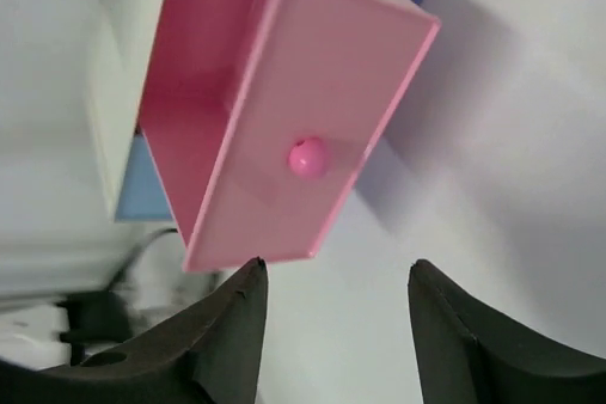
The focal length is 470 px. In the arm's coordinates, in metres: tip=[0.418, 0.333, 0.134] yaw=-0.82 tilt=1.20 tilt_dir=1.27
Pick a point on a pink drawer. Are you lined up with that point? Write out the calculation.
Pink drawer: at (286, 46)
Spot straight below the gripper: (563, 256)
Error right in the picture: about -0.021 m
Error up in the picture: about 0.079 m
Picture right, in the arm's axes = (cos(yaw), sin(yaw)) = (cos(-0.82), sin(-0.82)) = (0.682, -0.731)
Picture up, in the arm's axes = (-sin(yaw), cos(yaw)) = (0.731, 0.682)
Move = error right * picture right + error up * picture up = -0.021 * (0.682, -0.731) + 0.079 * (0.731, 0.682) = (0.043, 0.069) m
Goal = tip + move = (0.418, 0.333) + (0.043, 0.069) = (0.461, 0.402) m
Length of the move = sqrt(0.043^2 + 0.069^2) = 0.081 m
Lined up (within 0.02 m)? 0.081 >= 0.02, so no
